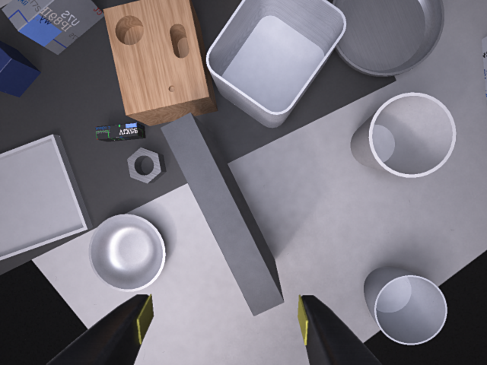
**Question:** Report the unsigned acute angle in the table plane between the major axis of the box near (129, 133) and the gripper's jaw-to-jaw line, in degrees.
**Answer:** 5

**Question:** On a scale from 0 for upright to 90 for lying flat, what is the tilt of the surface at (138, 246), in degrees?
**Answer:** 90

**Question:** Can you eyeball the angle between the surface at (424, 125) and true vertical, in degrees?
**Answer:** 8

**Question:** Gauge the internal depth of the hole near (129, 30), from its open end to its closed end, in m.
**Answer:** 0.02

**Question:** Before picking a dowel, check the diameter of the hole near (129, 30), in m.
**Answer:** 0.03

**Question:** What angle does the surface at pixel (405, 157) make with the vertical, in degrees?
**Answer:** 8

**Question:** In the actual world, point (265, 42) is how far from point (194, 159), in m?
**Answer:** 0.20

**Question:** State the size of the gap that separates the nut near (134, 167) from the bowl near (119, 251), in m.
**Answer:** 0.04

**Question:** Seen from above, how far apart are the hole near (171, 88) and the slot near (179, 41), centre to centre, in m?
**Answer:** 0.05

